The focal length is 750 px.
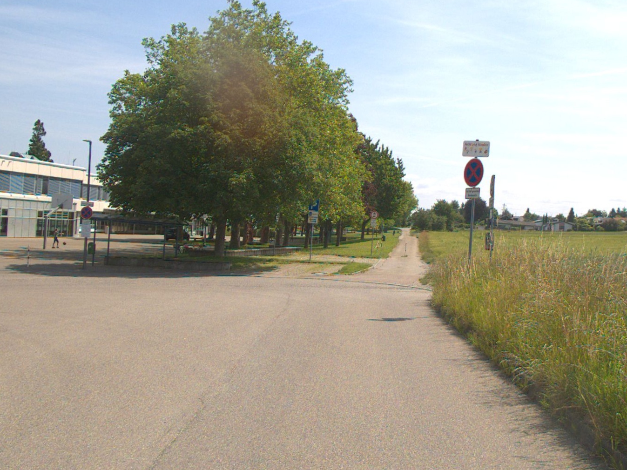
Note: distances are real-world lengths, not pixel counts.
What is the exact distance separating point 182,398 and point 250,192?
2880 centimetres

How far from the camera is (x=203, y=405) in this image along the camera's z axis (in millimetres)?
7256

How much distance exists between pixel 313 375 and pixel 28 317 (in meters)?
9.33

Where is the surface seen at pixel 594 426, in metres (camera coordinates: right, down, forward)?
(2.20, 1.43, 5.72)

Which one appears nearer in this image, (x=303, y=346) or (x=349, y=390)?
(x=349, y=390)

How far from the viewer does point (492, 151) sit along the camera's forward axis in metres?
15.6

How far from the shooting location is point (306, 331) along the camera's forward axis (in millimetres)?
13012

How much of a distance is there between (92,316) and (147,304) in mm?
3487

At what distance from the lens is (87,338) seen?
12253 mm

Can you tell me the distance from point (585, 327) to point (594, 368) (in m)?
0.80

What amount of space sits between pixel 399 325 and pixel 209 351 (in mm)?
4467

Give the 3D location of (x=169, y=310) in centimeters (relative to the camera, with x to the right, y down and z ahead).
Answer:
(-328, 165, 1751)

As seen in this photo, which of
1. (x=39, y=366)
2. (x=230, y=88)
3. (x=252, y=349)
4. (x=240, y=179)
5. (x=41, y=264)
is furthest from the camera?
(x=41, y=264)

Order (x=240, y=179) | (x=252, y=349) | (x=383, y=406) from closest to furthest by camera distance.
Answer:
(x=383, y=406)
(x=252, y=349)
(x=240, y=179)

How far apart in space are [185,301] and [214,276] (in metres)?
14.9

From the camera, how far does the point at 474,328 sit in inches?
478

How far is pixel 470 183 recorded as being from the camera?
1628 cm

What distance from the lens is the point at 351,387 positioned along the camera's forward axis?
7.92 meters

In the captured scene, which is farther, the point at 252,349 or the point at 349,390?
the point at 252,349

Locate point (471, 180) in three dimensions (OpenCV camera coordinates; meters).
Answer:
(3.44, -1.13, 16.19)

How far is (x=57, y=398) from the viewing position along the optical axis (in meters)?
7.59

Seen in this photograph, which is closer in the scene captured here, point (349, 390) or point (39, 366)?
point (349, 390)

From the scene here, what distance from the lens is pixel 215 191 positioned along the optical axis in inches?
1438
